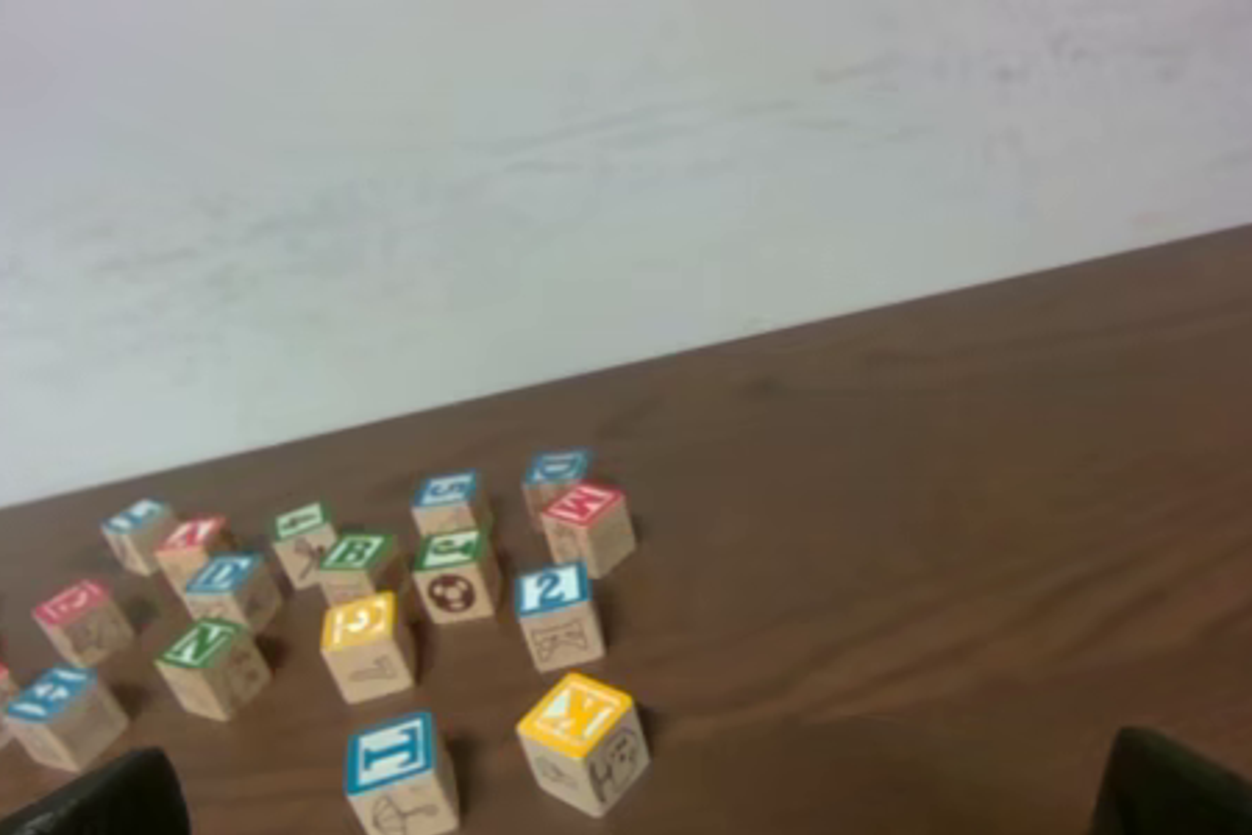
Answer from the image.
how wide the cube near (585, 747) is? No need to be exact.
0.04 meters

Need depth of the cube near (585, 747) from the camera. No need to be exact.
0.29 meters

